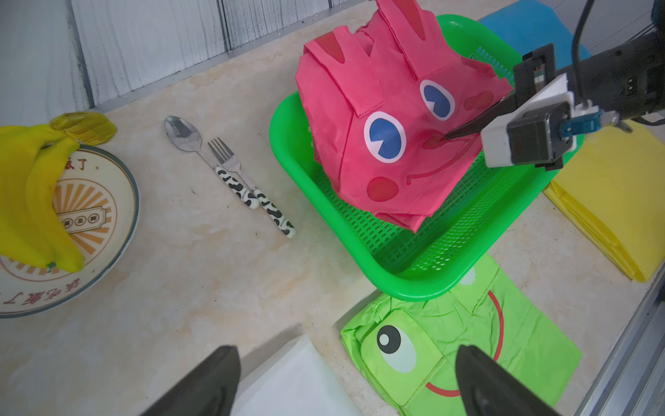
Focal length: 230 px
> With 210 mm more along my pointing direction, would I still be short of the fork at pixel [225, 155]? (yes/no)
Yes.
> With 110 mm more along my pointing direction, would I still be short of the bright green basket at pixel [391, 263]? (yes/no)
Yes.
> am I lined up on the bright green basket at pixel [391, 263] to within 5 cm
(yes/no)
No.
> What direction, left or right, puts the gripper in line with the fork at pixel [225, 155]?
Left.
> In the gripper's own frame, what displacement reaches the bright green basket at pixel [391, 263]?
Right: 68 mm / down: 100 mm / forward: 190 mm.
